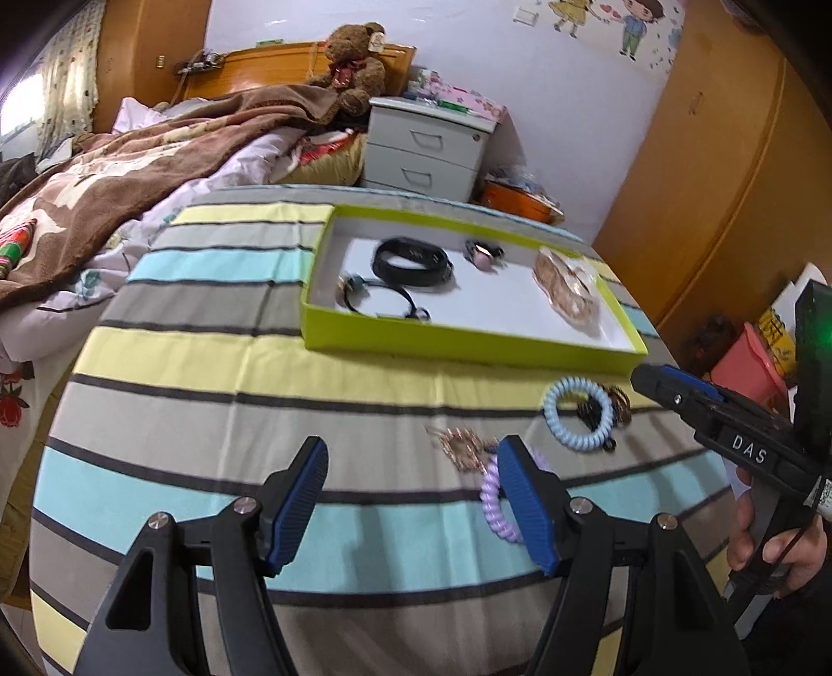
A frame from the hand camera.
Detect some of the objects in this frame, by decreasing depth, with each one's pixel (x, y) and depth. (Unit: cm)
1. orange storage box: [496, 196]; 110.8 cm
2. gray drawer cabinet: [420, 147]; 86.0 cm
3. green shallow box: [502, 317]; 25.2 cm
4. black wristband: [437, 269]; 24.3 cm
5. thin black hair tie: [347, 286]; 21.7 cm
6. light blue spiral hair tie: [579, 442]; 18.2 cm
7. brown hair tie: [465, 449]; 17.2 cm
8. purple spiral hair tie: [493, 514]; 14.2 cm

